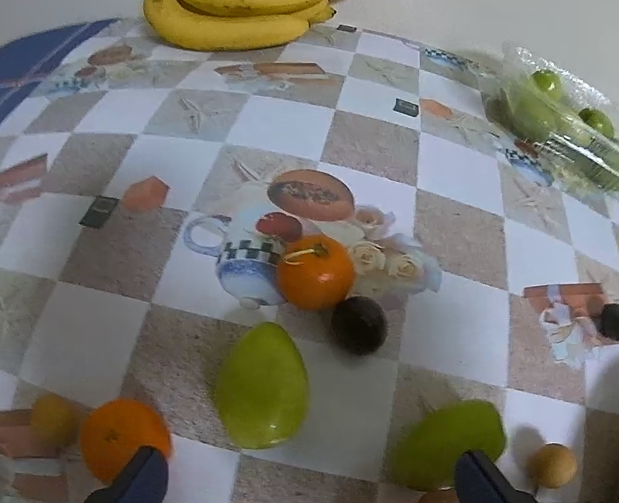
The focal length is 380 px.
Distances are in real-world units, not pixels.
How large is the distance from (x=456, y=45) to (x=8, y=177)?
0.469 m

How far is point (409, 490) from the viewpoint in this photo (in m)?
0.148

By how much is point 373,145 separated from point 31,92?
0.355m

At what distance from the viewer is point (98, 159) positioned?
0.796 ft

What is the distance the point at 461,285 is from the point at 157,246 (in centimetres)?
17.8

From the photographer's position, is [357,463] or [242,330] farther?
[242,330]

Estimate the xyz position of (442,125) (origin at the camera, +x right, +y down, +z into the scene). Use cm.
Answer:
(10.9, -11.0, 29.4)

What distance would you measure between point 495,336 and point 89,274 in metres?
0.237

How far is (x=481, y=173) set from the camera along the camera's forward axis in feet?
0.879

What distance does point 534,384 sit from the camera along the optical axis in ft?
0.600

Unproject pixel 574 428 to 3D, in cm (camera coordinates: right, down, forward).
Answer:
(16.3, 9.6, 17.0)

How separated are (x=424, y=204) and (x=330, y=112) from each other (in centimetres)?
10.6

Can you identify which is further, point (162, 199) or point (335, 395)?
point (162, 199)

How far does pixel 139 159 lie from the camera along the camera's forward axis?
0.243 m

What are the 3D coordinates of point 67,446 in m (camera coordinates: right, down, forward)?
(-0.122, 0.088, 0.141)

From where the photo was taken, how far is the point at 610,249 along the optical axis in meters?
0.254

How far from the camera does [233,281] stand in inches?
7.84

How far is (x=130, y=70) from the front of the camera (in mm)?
312

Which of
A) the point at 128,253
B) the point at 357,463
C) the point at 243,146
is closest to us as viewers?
the point at 357,463

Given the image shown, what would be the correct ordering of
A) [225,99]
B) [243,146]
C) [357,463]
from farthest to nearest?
[225,99]
[243,146]
[357,463]

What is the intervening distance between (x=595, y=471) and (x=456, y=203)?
200 millimetres

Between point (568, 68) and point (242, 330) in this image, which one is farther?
point (568, 68)

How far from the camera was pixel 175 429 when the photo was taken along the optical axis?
6.06 inches
